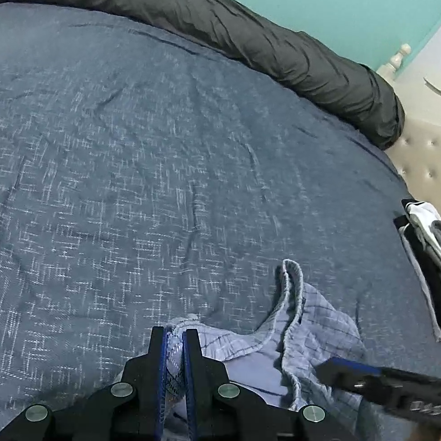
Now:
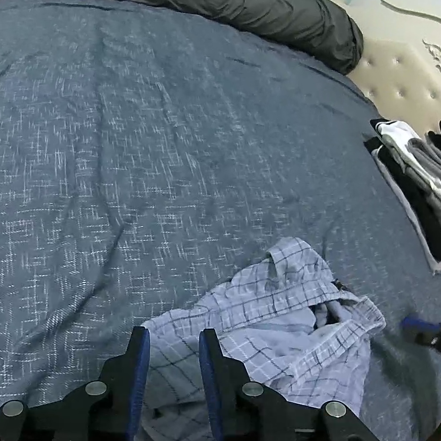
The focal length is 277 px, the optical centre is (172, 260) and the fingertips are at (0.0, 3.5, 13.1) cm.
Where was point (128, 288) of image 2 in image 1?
[230, 316]
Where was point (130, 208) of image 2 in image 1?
[233, 252]
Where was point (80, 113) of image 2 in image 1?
[193, 158]
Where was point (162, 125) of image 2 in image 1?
[253, 185]
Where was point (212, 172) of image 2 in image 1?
[288, 234]
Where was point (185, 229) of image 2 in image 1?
[269, 276]
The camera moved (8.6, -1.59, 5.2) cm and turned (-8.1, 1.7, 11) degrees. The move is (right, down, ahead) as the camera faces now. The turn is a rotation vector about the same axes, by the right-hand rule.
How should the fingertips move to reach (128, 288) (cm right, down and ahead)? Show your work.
In image 1: (230, 316)
Lens distortion: small
With the camera's turn undone = (230, 316) rotated by (8.1, -1.7, -11) degrees = (226, 265)
Parallax in x = 226 - 128 = 98 px
Pixels from centre = 226 - 172 = 54 px
Depth = (focal length * move right - pixels from centre * move ahead) / parallax = (277 * 8.6 - 54 * 5.2) / 98 = (2382.2 - 280.8) / 98 = 2101.4 / 98 = 21.4 cm
Right of the camera ~ -3.5 cm
Down from the camera ~ 2.3 cm
From the fingertips = (right, down, depth) - fingertips = (-3.5, 2.3, 21.4) - (0.0, 3.5, 13.1) = (-3.5, -1.2, 8.3) cm
Between the fingers? no
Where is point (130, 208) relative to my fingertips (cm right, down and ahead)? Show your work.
In image 1: (233, 252)
Lens distortion: small
With the camera's turn undone = (233, 252) rotated by (8.1, -1.7, -11) degrees = (219, 202)
Parallax in x = 219 - 130 = 89 px
Pixels from centre = 219 - 172 = 47 px
Depth = (focal length * move right - pixels from centre * move ahead) / parallax = (277 * 8.6 - 47 * 5.2) / 89 = (2382.2 - 244.4) / 89 = 2137.8 / 89 = 24.0 cm
Right of the camera = (x - centre x) * depth / focal length = (130 - 172) * 24.0 / 277 = -3.6 cm
Down from the camera = (y - centre y) * depth / focal length = (208 - 260) * 24.0 / 277 = -4.5 cm
From the fingertips = (right, down, depth) - fingertips = (-3.6, -4.5, 24.0) - (0.0, 3.5, 13.1) = (-3.6, -8.0, 10.9) cm
Between the fingers? no
